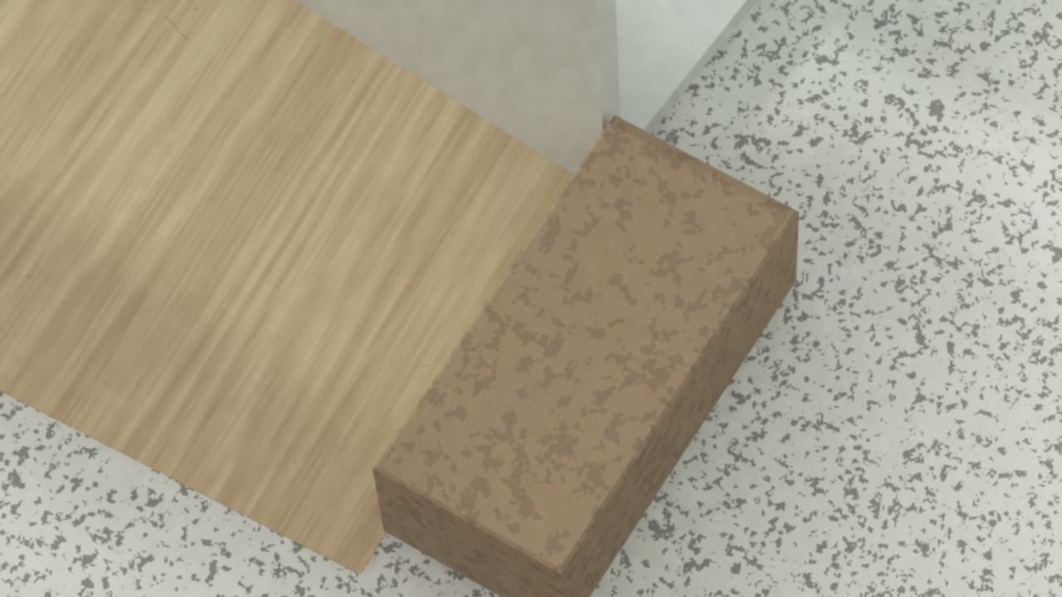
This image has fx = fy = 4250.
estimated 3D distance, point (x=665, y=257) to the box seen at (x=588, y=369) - 0.032m
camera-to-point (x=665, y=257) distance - 0.937m
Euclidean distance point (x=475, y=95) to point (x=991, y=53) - 0.122m
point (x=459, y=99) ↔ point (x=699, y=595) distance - 0.136m
